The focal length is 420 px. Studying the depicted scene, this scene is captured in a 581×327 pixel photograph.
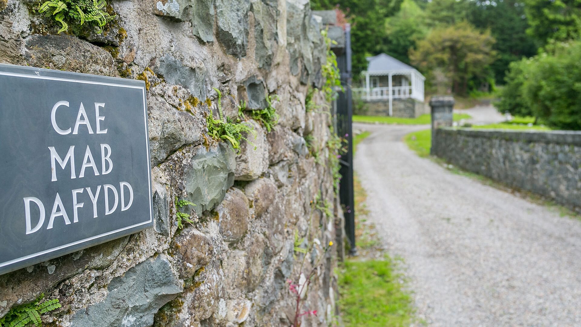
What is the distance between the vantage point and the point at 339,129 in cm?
651

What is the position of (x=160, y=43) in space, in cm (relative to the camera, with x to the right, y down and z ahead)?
(-34, -31, 109)

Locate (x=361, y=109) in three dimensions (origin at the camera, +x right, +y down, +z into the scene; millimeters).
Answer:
(5690, -4325, 33875)

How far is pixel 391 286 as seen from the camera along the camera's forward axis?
4871 millimetres

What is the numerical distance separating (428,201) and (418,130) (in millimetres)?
15728

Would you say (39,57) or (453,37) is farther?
(453,37)

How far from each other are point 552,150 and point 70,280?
9345 millimetres

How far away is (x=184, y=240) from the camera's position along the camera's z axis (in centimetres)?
115

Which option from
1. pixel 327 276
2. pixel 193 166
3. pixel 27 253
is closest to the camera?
pixel 27 253

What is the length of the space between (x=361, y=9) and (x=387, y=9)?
15.4 feet

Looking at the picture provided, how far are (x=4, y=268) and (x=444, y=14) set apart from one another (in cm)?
5052

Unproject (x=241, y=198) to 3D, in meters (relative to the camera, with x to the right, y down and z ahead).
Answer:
(-0.18, 0.13, 1.55)

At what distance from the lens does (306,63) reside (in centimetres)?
272

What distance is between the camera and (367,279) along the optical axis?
518 centimetres

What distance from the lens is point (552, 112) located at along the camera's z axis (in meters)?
11.5

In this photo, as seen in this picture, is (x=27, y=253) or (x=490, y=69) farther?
(x=490, y=69)

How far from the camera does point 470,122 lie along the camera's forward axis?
25641 millimetres

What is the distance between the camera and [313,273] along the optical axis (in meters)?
2.60

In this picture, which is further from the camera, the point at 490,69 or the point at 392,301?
the point at 490,69

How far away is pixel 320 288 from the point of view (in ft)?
10.0

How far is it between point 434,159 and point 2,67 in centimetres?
1483

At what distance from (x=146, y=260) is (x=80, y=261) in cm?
18

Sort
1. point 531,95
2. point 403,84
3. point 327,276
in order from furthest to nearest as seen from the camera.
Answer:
point 403,84, point 531,95, point 327,276
